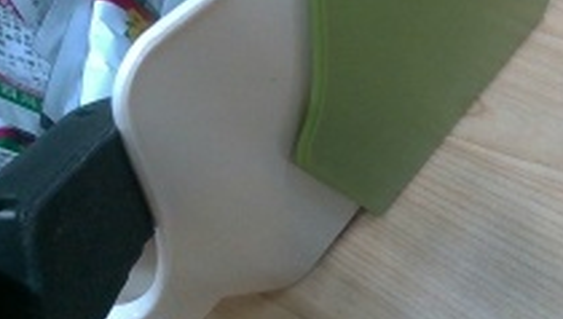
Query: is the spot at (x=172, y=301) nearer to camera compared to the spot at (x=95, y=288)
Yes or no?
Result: no
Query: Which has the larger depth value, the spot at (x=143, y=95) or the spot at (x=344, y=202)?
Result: the spot at (x=344, y=202)
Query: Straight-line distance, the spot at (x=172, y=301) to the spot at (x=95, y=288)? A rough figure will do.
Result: 3 cm
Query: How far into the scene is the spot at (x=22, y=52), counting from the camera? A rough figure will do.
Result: 18 cm
